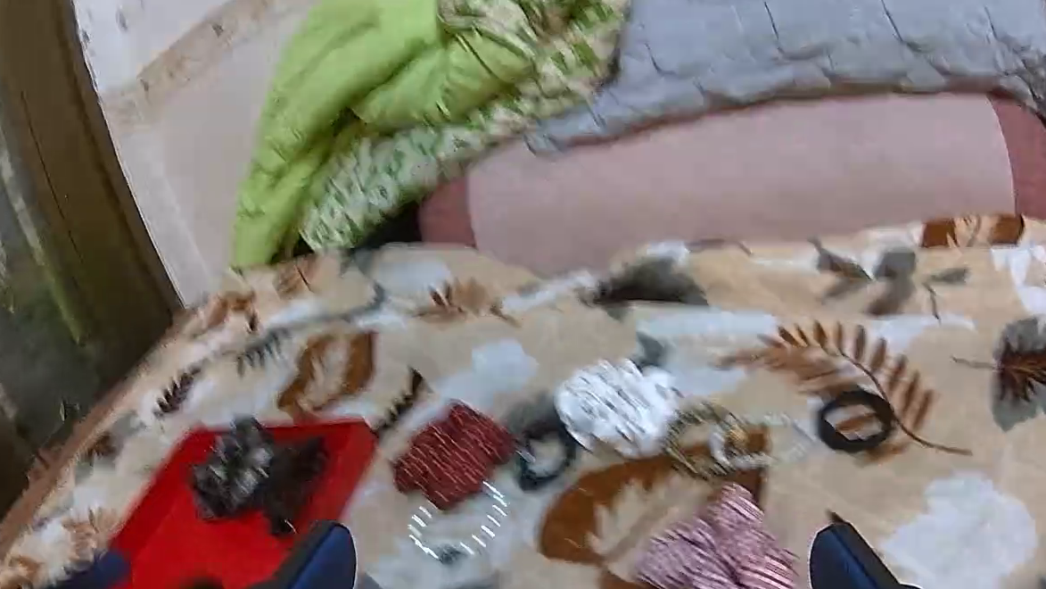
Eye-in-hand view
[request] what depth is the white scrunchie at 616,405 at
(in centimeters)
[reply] approximately 36.3 cm
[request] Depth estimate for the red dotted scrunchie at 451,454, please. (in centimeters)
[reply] approximately 36.9 cm
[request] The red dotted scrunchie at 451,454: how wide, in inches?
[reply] approximately 2.9 in
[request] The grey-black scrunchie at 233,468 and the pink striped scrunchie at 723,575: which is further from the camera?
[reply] the grey-black scrunchie
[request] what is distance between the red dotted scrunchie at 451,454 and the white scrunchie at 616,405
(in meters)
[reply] approximately 0.119 m
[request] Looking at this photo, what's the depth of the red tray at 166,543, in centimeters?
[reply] approximately 38.0 cm
